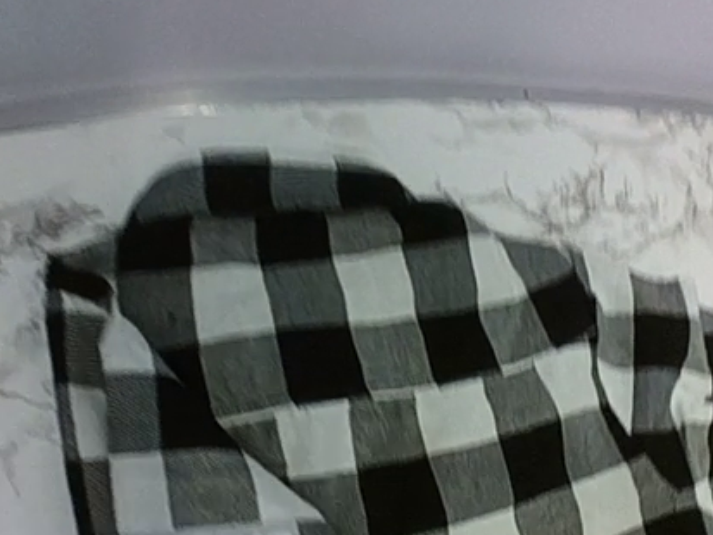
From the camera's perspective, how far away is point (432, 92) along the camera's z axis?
16.05 inches

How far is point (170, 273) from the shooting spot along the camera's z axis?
27.8 cm

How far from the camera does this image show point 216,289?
11.29 inches

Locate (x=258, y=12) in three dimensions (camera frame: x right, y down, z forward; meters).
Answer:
(-0.062, -0.152, 0.326)

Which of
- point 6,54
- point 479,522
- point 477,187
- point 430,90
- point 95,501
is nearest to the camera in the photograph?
point 95,501

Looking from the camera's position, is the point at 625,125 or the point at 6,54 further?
the point at 625,125

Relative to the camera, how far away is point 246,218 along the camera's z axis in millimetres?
301

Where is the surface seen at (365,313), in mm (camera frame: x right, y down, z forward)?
(4, 24, 303)

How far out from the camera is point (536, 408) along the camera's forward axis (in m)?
0.302

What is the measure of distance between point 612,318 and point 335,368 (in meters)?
0.186

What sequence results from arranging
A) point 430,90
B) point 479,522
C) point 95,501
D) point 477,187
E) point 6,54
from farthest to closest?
point 430,90
point 477,187
point 6,54
point 479,522
point 95,501

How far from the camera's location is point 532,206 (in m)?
0.381

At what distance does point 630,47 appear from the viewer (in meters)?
0.430

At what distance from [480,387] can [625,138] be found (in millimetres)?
276

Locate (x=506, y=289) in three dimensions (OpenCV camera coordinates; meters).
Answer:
(0.089, 0.013, 0.336)

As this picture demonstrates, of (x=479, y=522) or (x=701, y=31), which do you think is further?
(x=701, y=31)

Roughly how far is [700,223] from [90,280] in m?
0.447

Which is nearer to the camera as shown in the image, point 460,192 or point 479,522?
point 479,522

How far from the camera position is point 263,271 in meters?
0.298

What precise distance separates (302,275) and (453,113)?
6.99 inches

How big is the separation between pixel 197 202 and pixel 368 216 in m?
0.094

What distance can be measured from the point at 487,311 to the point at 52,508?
252 millimetres

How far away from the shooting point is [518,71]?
17.12 inches
